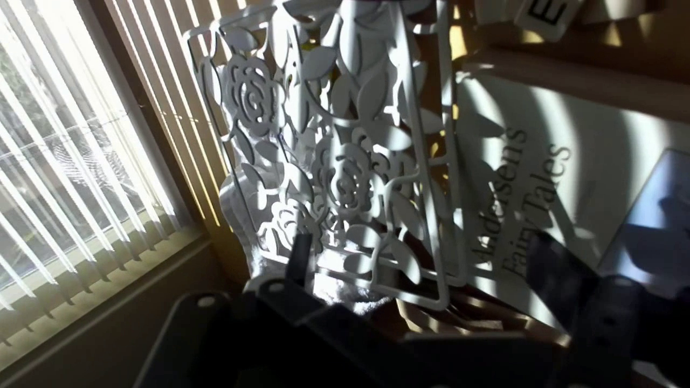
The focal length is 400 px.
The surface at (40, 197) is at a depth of 42.1 centimetres.
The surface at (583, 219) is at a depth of 15.6 centimetres.
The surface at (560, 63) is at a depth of 15.4 centimetres.
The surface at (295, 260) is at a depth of 13.1 centimetres.
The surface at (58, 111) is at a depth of 40.7 centimetres.
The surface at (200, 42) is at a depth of 29.3 centimetres.
